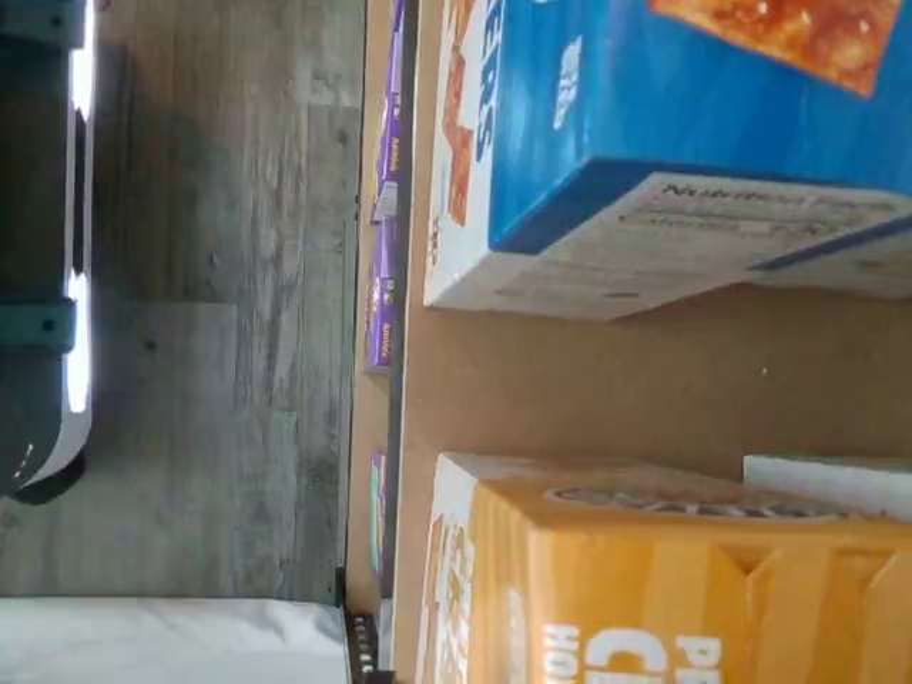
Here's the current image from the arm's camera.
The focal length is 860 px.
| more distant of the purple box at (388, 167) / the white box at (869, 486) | purple box |
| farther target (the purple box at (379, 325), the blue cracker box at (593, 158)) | purple box |
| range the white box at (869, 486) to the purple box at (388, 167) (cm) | 61 |
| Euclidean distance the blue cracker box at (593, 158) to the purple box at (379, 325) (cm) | 67 |
